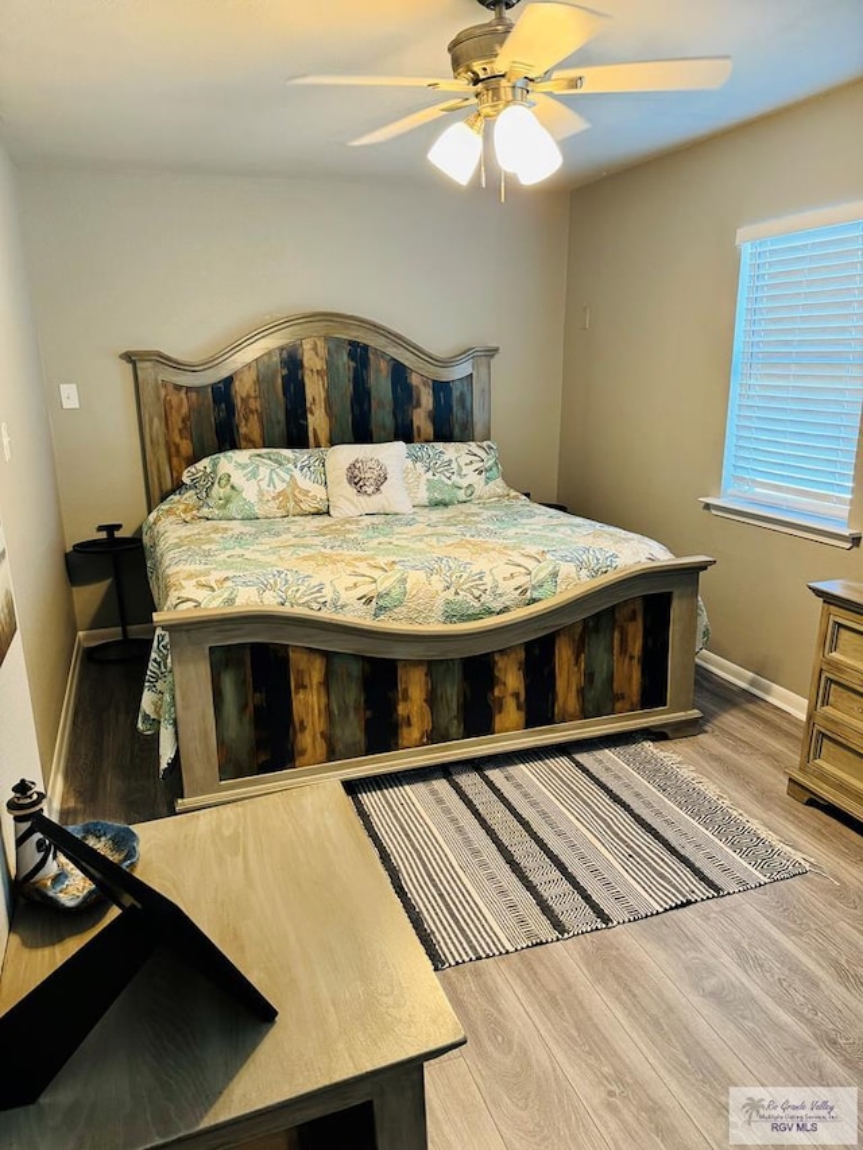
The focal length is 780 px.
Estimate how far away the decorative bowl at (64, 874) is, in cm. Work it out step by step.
Endpoints: (118, 823), (58, 908)
True size ≈ 15.1 cm
Size in the image = √((118 − 58)² + (908 − 823)²) = 104 px
Depth = focal length × true size ÷ size in the image = 780 × 15.1 ÷ 104 = 113.2 cm
